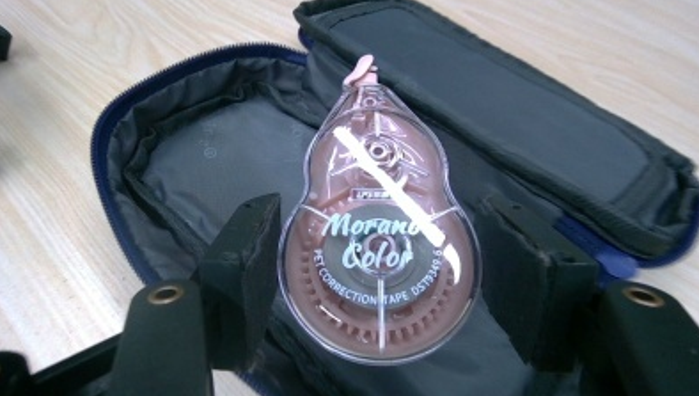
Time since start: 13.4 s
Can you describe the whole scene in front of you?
An open zippered pouch with a dark grey lining and blue edging lies on a light wood-grain surface. In front of it, between my two black gripper jaws, is a clear and pink correction tape dispenser labelled "Morano Color". A small part of something dark shows at the upper left edge.
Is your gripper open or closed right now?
My gripper is open, with its jaws apart on either side of a correction tape dispenser.
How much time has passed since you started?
13.4 seconds have passed since I started.
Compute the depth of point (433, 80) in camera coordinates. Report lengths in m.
0.19 m.
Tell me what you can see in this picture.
A pink, see-through correction tape dispenser is between my black gripper jaws, above an open dark pouch on a light wooden surface.
